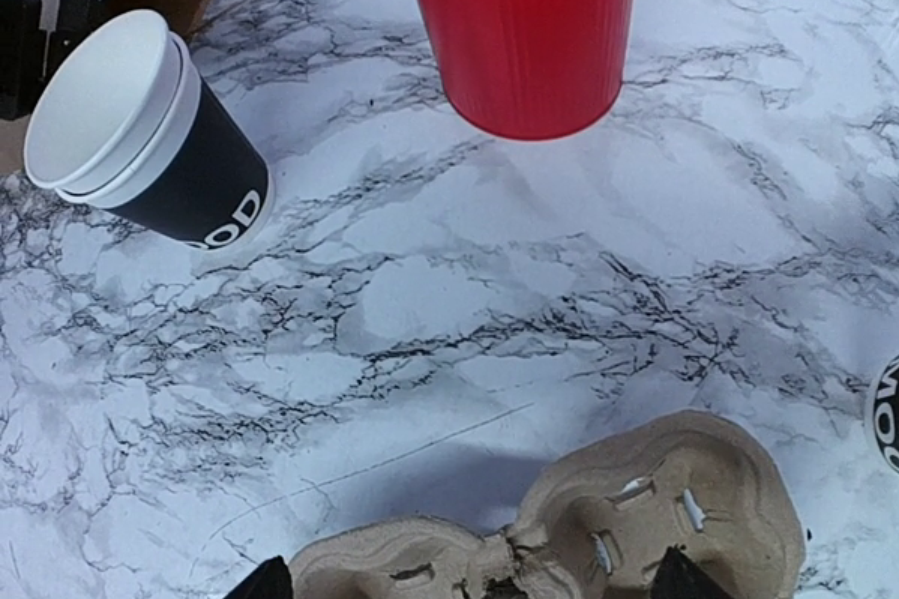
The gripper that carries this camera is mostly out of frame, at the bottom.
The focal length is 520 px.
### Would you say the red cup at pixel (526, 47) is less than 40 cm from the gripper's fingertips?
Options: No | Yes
Yes

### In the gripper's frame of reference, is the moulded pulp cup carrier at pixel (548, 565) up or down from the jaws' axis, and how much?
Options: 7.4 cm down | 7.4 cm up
7.4 cm down

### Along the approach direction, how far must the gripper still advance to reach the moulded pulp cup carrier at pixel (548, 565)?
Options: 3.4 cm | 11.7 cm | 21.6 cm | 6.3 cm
6.3 cm

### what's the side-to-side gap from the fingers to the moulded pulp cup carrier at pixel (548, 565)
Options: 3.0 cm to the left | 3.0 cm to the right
3.0 cm to the right

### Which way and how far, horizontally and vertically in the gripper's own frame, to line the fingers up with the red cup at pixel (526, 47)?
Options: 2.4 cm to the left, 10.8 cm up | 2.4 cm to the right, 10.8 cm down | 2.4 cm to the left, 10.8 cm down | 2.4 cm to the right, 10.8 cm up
2.4 cm to the right, 10.8 cm up

